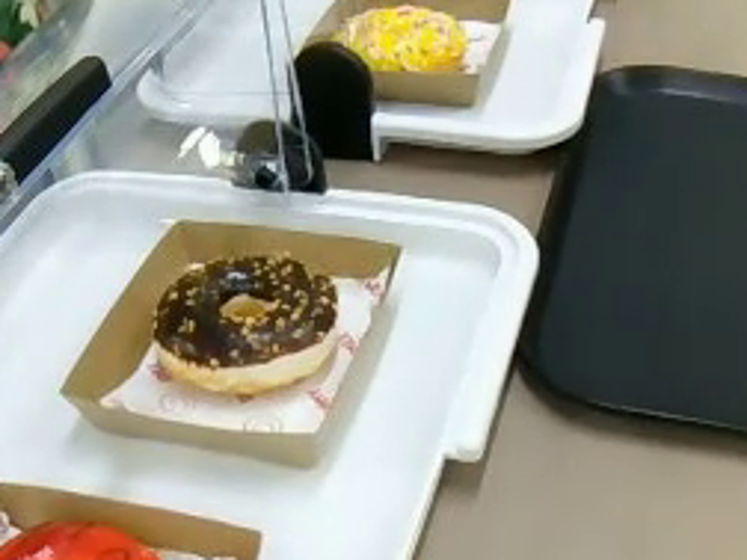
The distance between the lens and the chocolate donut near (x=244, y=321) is 522 mm.
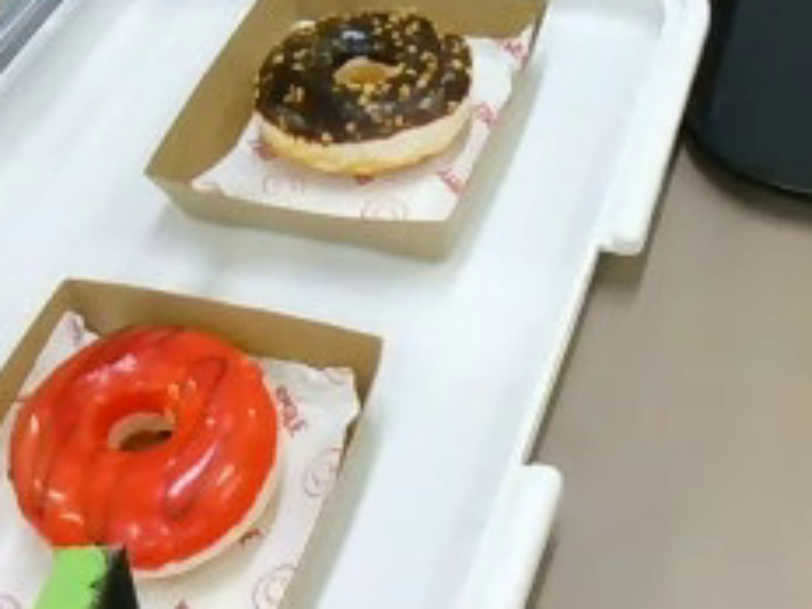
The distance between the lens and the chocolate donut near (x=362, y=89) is 522 mm.
